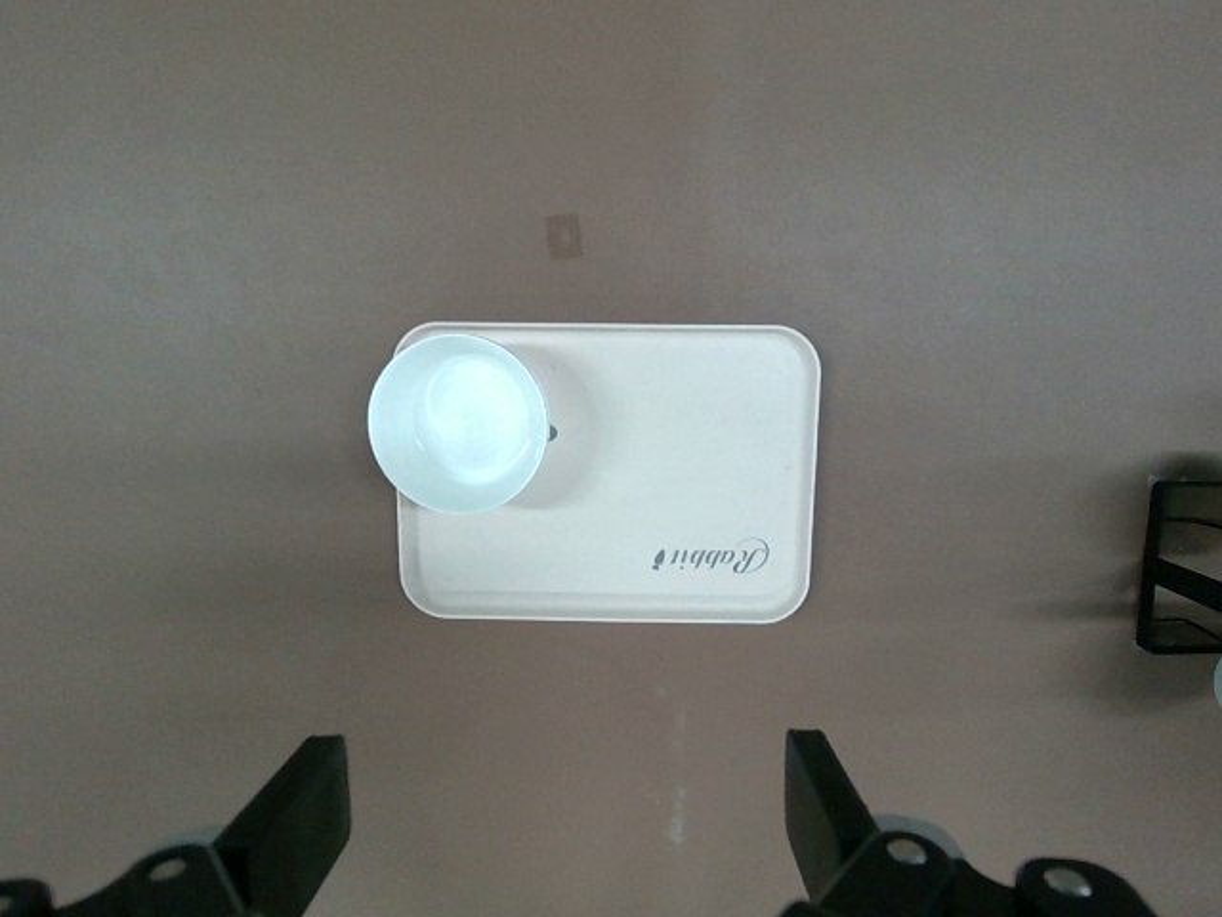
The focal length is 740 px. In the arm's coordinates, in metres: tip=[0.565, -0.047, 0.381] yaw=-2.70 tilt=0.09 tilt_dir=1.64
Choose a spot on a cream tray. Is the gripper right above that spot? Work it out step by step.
Cream tray: at (707, 478)
Where the gripper would land: (620, 459)
Error right in the picture ≈ 0.063 m
Error up in the picture ≈ -0.016 m
Picture right, in the arm's axes = (cos(yaw), sin(yaw)) = (cos(-2.70), sin(-2.70)) = (-0.904, -0.427)
Picture up, in the arm's axes = (-sin(yaw), cos(yaw)) = (0.427, -0.904)
Move = error right × picture right + error up × picture up = 0.063 × (-0.904, -0.427) + (-0.016) × (0.427, -0.904) = (-0.064, -0.012) m
New position = tip + move = (0.565, -0.047) + (-0.064, -0.012) = (0.501, -0.059) m
Distance to move = √((-0.064)² + (-0.012)²) = 0.065 m
Lined up (within 0.02 m)? 0.065 ≥ 0.02, so no
